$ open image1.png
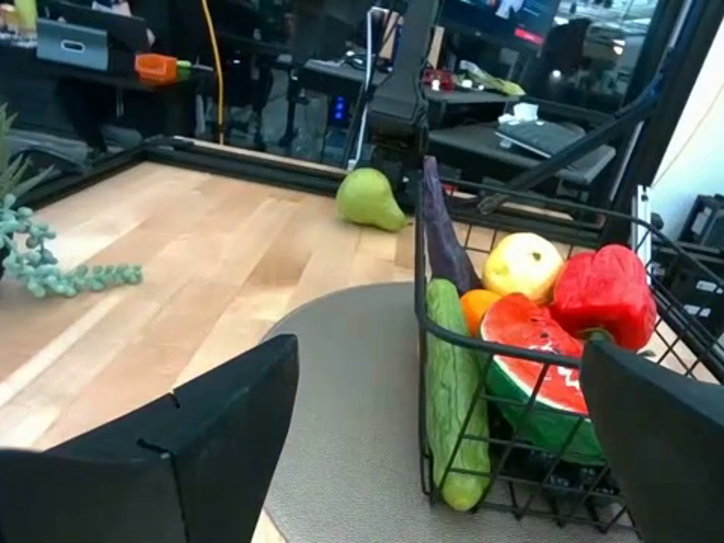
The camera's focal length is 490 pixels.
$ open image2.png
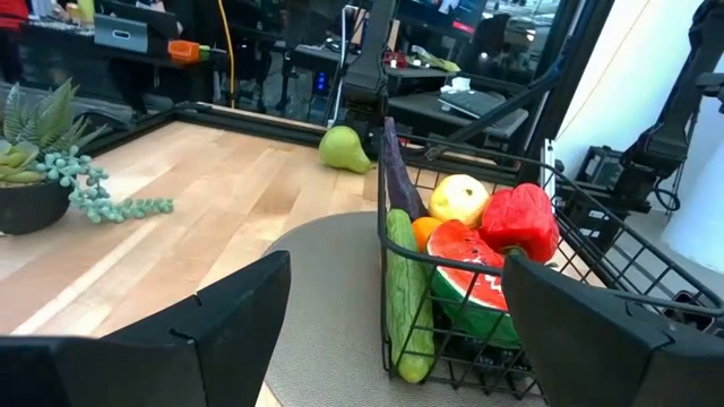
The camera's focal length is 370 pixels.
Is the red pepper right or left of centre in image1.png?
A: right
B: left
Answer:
A
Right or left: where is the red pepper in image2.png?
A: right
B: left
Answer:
A
